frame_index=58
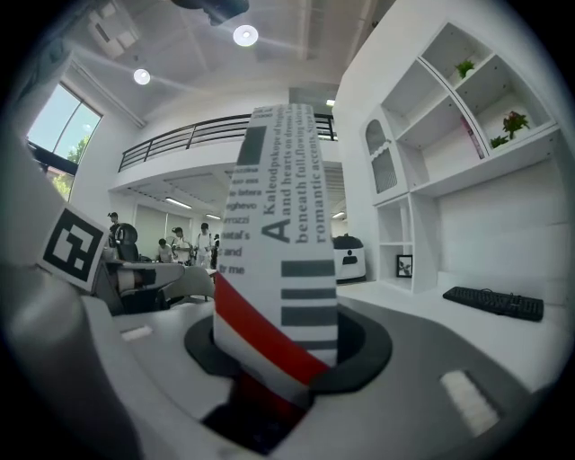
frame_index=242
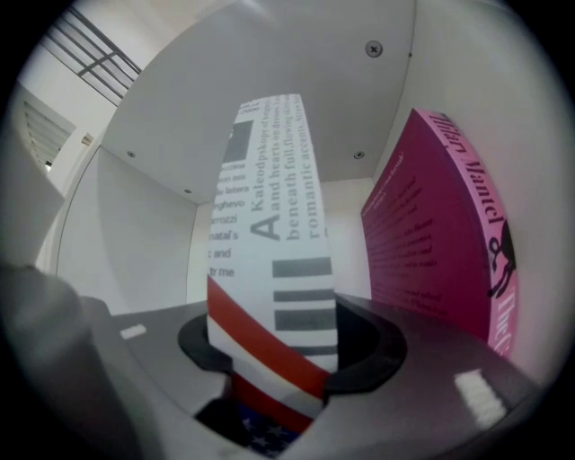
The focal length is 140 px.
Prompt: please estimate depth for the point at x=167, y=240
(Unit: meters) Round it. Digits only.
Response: 0.2

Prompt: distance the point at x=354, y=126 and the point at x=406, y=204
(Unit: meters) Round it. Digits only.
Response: 0.1

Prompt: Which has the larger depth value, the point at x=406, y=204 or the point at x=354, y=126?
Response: point at x=354, y=126

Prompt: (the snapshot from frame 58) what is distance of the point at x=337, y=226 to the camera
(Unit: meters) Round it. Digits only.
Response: 5.9

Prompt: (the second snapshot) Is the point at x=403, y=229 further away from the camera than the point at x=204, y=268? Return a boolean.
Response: False

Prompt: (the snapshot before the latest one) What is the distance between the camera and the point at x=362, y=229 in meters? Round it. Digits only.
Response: 1.5

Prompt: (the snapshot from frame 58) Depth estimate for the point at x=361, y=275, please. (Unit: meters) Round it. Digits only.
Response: 1.2

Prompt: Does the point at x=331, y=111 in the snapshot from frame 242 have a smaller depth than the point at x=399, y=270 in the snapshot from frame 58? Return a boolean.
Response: True

